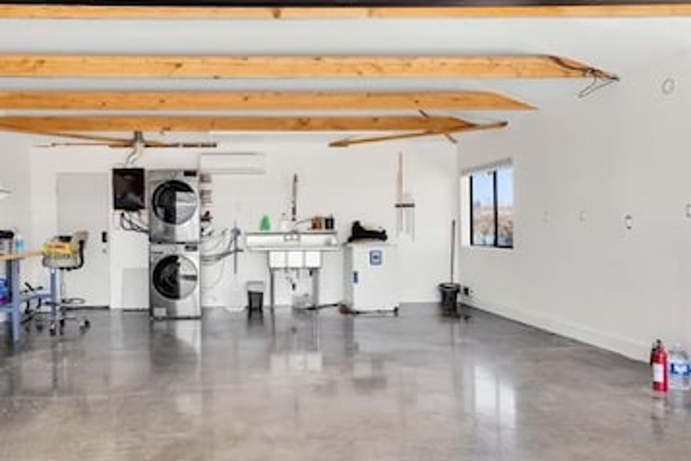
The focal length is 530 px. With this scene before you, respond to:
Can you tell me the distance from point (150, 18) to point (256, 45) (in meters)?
1.09

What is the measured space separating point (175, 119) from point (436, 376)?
4.30m

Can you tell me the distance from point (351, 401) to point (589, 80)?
3726 mm

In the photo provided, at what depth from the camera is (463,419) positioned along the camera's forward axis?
3.55 m

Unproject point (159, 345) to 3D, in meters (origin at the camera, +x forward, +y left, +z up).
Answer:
(5.41, 2.00, -1.23)

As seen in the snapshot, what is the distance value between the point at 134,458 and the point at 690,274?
4.39 meters

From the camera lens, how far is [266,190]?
8.17 metres

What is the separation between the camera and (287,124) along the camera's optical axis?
6.77 m

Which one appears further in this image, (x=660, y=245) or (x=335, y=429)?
(x=660, y=245)

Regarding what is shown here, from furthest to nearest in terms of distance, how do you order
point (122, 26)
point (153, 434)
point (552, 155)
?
point (552, 155) > point (122, 26) > point (153, 434)

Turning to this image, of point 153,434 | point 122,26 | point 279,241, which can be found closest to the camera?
point 153,434

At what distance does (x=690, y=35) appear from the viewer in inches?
172

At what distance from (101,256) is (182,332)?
2498 millimetres

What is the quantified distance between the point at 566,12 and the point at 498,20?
0.41 m

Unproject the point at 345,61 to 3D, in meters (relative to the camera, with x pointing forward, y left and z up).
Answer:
(4.71, 0.04, 1.48)

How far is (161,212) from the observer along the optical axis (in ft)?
23.4

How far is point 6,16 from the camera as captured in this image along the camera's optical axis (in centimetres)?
307

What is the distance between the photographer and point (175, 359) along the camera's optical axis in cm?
485

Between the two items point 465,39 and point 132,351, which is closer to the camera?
point 465,39

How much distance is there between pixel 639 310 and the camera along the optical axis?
17.1 ft

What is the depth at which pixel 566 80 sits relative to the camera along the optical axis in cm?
532

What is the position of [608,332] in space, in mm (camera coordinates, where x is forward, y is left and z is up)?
(5575, -2461, -982)

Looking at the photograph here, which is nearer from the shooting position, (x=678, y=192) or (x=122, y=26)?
(x=122, y=26)
